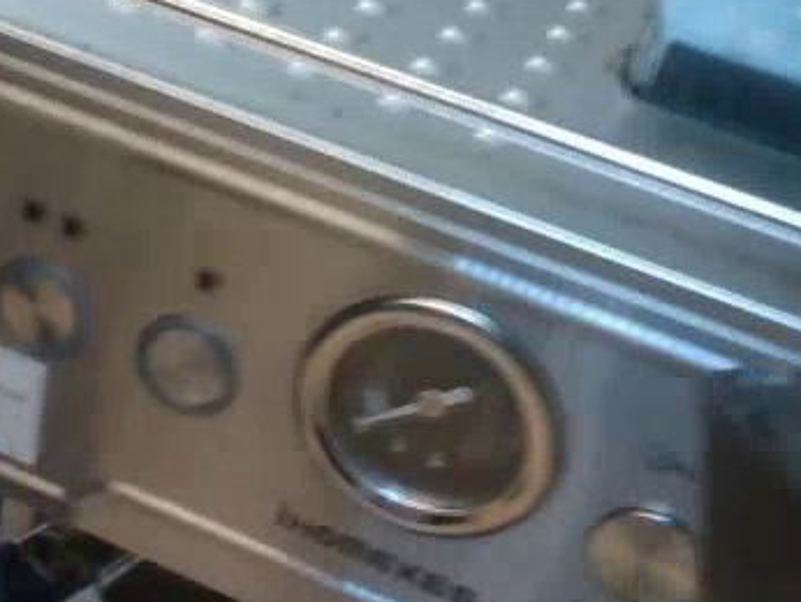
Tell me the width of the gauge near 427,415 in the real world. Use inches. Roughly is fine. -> 2 inches
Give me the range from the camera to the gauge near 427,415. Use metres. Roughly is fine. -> 0.24 metres
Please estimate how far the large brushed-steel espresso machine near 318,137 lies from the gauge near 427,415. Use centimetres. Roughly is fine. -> 5 centimetres
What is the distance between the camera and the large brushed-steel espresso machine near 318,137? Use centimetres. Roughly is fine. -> 23 centimetres
